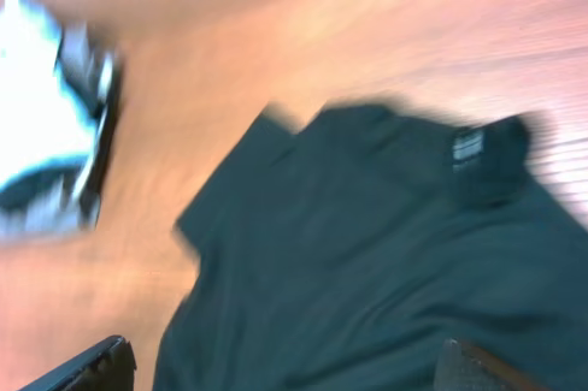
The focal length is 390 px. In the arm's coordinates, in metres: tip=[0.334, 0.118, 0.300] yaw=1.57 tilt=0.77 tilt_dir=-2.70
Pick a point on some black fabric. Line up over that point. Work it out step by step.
Black fabric: pixel (358, 270)
Where the gripper would land: (411, 327)
Offset right in the picture ~ -0.049 m
Offset up in the picture ~ 0.057 m
Picture right, in the arm's axes = (cos(yaw), sin(yaw)) = (cos(1.57), sin(1.57)) = (0.001, 1.000)
Picture up, in the arm's axes = (-sin(yaw), cos(yaw)) = (-1.000, 0.001)
Move = offset right * picture right + offset up * picture up = -0.049 * (0.001, 1.000) + 0.057 * (-1.000, 0.001) = (-0.057, -0.049) m
Target = tip + move = (0.334, 0.118) + (-0.057, -0.049) = (0.277, 0.069) m
Distance to move = sqrt((-0.057)**2 + (-0.049)**2) = 0.075 m
Lined up before the move (within 0.02 m)? 0.075 >= 0.02, so no
